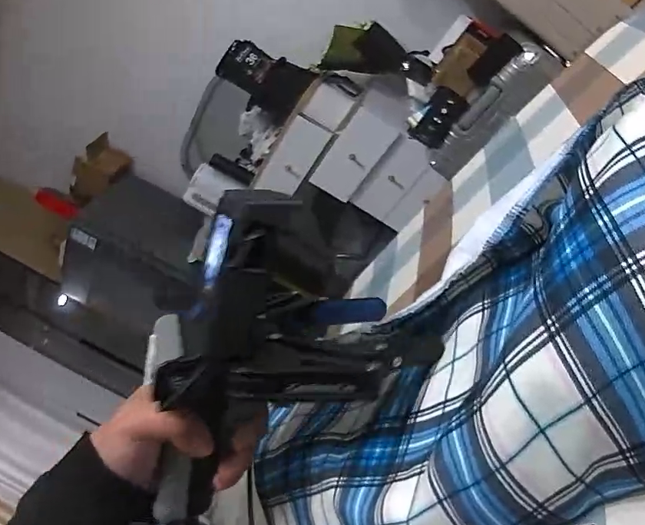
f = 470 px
Can you tell how far the surface at x=59, y=94 is from the camera?
Answer:
6.5 feet.
The surface at x=336, y=3 or the surface at x=20, y=135, which one's closer?
Answer:
The surface at x=336, y=3.
what's the real distance the surface at x=209, y=381 to the surface at x=336, y=3
Answer:
5.5 feet.
Give me the depth of the surface at x=209, y=381.
Answer:
0.9 feet.
